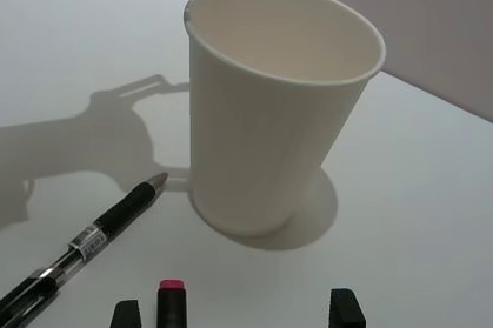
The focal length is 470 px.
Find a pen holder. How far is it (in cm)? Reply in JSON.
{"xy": [274, 114], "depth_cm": 18.0}
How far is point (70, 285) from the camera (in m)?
0.225
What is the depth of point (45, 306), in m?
0.216
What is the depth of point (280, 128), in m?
0.187
